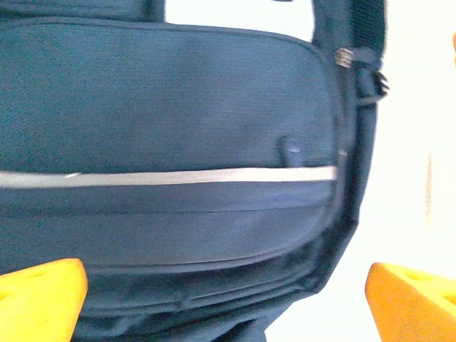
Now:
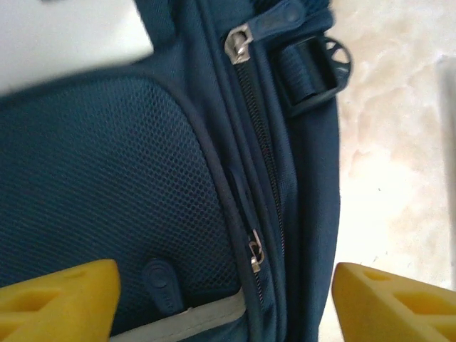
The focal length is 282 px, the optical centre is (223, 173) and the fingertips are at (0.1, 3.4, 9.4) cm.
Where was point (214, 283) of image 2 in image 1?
[321, 159]
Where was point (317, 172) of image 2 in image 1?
[366, 134]
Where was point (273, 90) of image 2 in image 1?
[354, 85]
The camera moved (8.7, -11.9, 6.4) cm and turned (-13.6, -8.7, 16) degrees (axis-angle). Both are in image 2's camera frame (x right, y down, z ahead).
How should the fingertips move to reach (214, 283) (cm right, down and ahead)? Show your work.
Match in image 1: (321, 159)
Lens distortion: small
Without the rotation = (321, 159) rotated by (13.6, 8.7, -16) degrees = (360, 50)
Disparity in y = 50 - 283 = -233 px
Pixels from centre = 50 - 173 = -123 px
Depth = (focal length * move down - pixels from centre * move ahead) / disparity = (282 * (-11.9) - (-123) * 6.4) / (-233) = (-3355.8 - (-787.2)) / (-233) = -2568.6 / (-233) = 11.0 cm
Right of the camera = (x - centre x) * depth / focal length = (214 - 223) * 11.0 / 282 = -0.4 cm
Down from the camera = (y - centre y) * depth / focal length = (283 - 173) * 11.0 / 282 = 4.3 cm
From the fingertips = (right, down, depth) - fingertips = (-0.4, 4.3, 11.0) - (0.1, 3.4, 9.4) = (-0.5, 0.9, 1.6) cm
Would the fingertips close on that exact spot? maybe
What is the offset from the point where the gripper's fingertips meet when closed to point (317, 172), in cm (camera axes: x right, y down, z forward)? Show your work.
Match in image 1: (366, 134)
Lens distortion: small
Without the rotation = (366, 134) rotated by (13.6, 8.7, -16) degrees = (410, 2)
Disparity in y = 2 - 172 = -170 px
Pixels from centre = 2 - 173 = -171 px
Depth = (focal length * move down - pixels from centre * move ahead) / disparity = (282 * (-11.9) - (-171) * 6.4) / (-170) = (-3355.8 - (-1094.4)) / (-170) = -2261.4 / (-170) = 13.3 cm
Right of the camera = (x - centre x) * depth / focal length = (317 - 223) * 13.3 / 282 = 4.4 cm
Down from the camera = (y - centre y) * depth / focal length = (172 - 173) * 13.3 / 282 = 0.0 cm
From the fingertips = (right, down, depth) - fingertips = (4.4, 0.0, 13.3) - (0.1, 3.4, 9.4) = (4.3, -3.4, 3.9) cm
Would the fingertips close on that exact spot? no
